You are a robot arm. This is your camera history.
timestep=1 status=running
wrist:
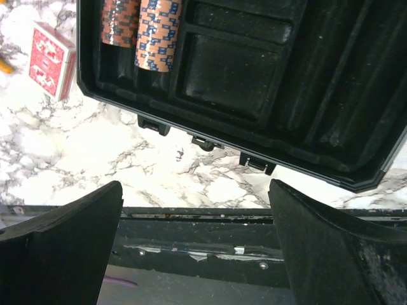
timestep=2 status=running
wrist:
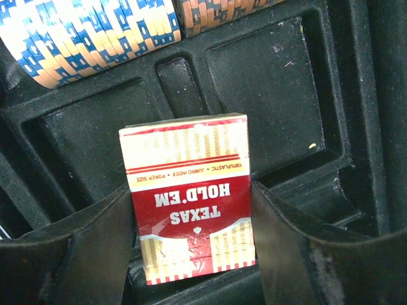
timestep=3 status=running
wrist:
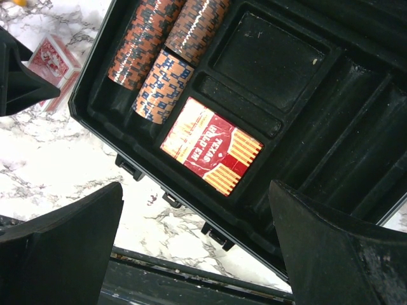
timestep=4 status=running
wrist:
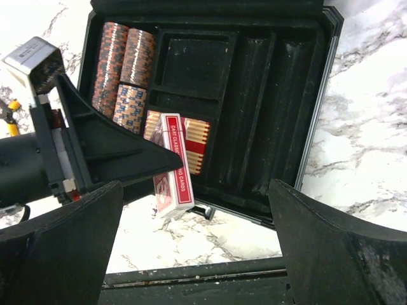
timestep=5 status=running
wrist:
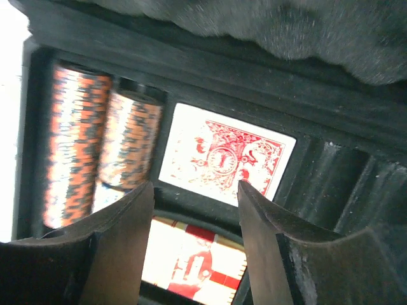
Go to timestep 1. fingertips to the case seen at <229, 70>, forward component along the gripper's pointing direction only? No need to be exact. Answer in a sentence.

The forward distance from the fingertips along the gripper's pointing direction to the case seen at <229, 70> is 151 millimeters.

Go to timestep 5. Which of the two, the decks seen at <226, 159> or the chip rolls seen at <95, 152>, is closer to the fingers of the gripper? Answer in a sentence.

Between the decks seen at <226, 159> and the chip rolls seen at <95, 152>, my fingertips are closest to the decks.

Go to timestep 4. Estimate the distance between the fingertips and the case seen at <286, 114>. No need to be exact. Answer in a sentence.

The separation between the fingertips and the case seen at <286, 114> measures 172 millimeters.

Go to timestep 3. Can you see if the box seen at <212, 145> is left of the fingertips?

No.

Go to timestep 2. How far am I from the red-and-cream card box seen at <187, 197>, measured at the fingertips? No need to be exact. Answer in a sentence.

The red-and-cream card box seen at <187, 197> sits 19 millimeters from the gripper's fingertips.

